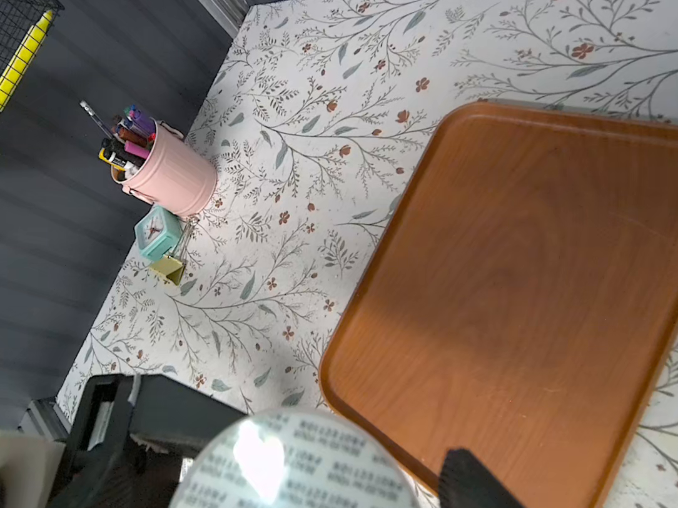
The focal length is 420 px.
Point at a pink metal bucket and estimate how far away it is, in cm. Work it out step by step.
Pixel: (172, 181)
Edge pixels: (146, 159), (209, 198)
Span in pixels = sqrt((209 - 146)**2 + (198 - 159)**2) = 74 px
Physical span ~ 10.5 cm
Depth = focal length * physical span / span in pixels = 420 * 10.5 / 74 = 59.6 cm
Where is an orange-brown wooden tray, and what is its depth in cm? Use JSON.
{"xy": [510, 327], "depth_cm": 32.8}
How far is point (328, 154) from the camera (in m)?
0.51
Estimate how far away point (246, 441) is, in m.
0.09
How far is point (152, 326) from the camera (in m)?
0.59
